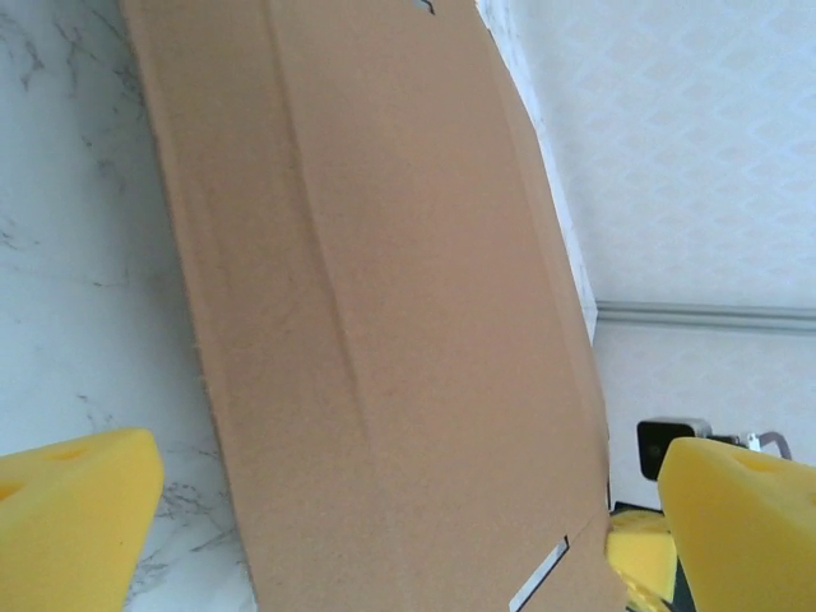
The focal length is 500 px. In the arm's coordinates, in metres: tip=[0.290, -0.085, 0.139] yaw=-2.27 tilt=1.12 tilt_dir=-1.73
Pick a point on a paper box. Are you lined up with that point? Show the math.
Paper box: at (384, 320)
Going straight down, the gripper lands at: (66, 385)
Error right in the image: about 0.064 m
Error up in the image: about 0.021 m
Image right, in the arm's axes = (cos(yaw), sin(yaw)) = (cos(-2.27), sin(-2.27)) = (-0.644, -0.765)
Image up, in the arm's axes = (-sin(yaw), cos(yaw)) = (0.765, -0.644)
Move = error right * image right + error up * image up = 0.064 * (-0.644, -0.765) + 0.021 * (0.765, -0.644) = (-0.025, -0.062) m
New position = tip + move = (0.290, -0.085) + (-0.025, -0.062) = (0.265, -0.147) m
Length of the move = sqrt((-0.025)^2 + (-0.062)^2) = 0.067 m
Lined up (within 0.02 m)? 0.067 >= 0.02, so no
